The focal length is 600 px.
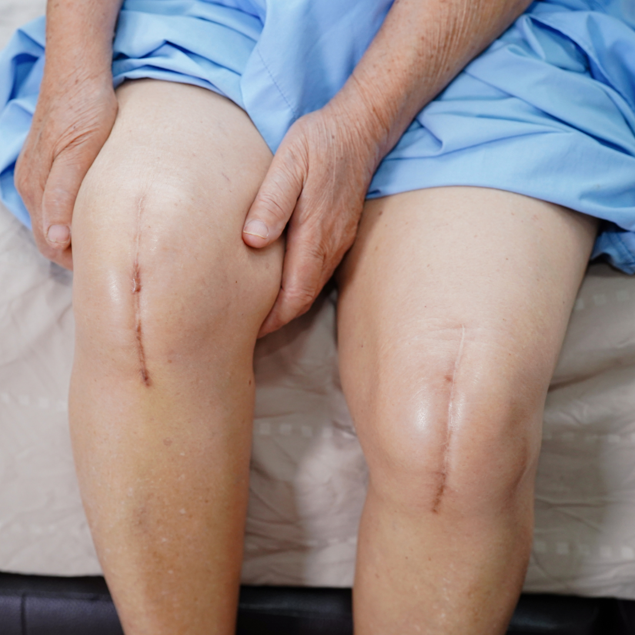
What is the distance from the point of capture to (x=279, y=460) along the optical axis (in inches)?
30.4

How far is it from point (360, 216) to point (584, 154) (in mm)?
251

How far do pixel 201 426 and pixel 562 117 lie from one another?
509mm

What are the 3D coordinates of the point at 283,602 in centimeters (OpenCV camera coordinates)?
(-5, 39, 83)

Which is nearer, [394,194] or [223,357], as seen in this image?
[223,357]

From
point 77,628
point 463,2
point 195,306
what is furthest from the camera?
point 77,628

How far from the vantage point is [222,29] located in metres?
0.71

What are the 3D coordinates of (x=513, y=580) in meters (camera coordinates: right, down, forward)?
(0.20, 0.26, 0.60)

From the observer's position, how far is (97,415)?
1.94ft

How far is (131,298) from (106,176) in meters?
0.13

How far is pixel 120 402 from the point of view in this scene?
0.58 meters

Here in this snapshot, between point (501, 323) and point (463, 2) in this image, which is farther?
point (463, 2)

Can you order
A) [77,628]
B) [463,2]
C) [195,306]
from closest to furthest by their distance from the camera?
[195,306] → [463,2] → [77,628]

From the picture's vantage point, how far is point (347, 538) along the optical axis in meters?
0.80

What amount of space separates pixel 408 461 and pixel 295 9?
0.49 m

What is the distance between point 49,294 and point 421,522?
1.81 ft

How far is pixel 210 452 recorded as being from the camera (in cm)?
60

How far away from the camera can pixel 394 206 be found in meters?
0.68

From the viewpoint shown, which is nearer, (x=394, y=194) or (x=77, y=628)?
(x=394, y=194)

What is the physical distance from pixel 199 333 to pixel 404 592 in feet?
1.05

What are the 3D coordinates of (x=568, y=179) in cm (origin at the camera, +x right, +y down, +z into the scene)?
(27, -15, 65)

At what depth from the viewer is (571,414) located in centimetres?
75

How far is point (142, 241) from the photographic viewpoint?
55cm
